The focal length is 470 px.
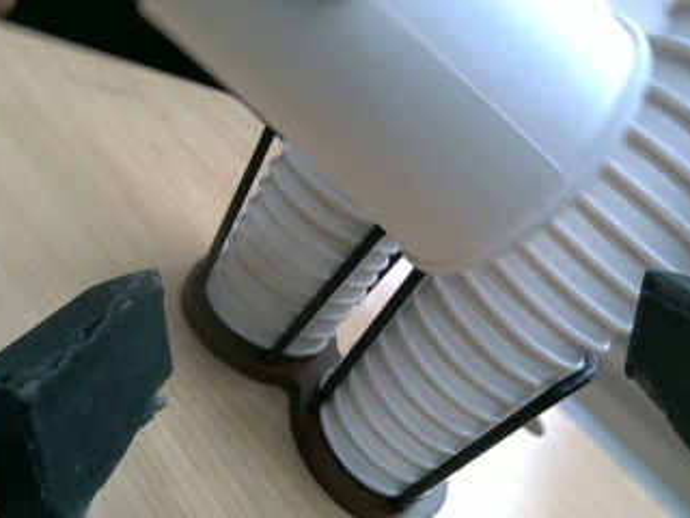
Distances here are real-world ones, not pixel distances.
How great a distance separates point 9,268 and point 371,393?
184 mm

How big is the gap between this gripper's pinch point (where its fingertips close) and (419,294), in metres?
0.114

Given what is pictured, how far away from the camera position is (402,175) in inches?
4.36

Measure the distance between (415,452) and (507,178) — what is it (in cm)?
16.1

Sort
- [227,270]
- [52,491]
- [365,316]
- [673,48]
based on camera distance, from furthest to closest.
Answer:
[365,316] → [227,270] → [673,48] → [52,491]

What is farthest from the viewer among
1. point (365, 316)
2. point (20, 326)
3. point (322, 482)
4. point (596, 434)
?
point (596, 434)

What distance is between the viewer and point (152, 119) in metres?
0.450

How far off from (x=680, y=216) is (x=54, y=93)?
43.2cm

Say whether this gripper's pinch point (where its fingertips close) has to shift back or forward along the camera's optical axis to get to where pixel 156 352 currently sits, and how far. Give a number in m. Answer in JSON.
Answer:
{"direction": "back", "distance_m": 0.029}

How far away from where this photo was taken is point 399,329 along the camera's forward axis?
8.82 inches

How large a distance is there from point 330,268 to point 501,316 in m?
0.090

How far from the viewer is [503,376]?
0.200 metres

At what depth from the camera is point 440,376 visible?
8.23 inches

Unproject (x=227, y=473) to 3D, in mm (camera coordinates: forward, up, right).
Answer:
(211, -96, -52)

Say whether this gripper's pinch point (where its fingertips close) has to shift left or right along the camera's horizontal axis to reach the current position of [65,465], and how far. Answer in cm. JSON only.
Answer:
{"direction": "left", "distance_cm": 4.8}

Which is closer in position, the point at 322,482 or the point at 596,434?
the point at 322,482

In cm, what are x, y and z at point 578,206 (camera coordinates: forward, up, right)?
(17.7, 2.0, 9.0)

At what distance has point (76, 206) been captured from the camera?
29.1cm

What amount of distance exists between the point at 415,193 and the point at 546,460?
0.372 m

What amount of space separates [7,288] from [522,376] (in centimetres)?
23.4

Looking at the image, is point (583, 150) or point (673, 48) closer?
point (583, 150)

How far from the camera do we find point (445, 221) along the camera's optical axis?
0.383 feet

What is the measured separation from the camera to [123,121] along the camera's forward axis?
41.4 centimetres

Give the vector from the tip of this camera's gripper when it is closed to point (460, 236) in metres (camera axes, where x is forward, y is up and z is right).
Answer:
(0.006, 0.012, 0.017)

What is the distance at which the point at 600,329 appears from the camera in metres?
0.185

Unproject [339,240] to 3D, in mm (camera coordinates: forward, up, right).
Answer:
(235, 9, -2)

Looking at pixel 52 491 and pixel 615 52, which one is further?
pixel 615 52
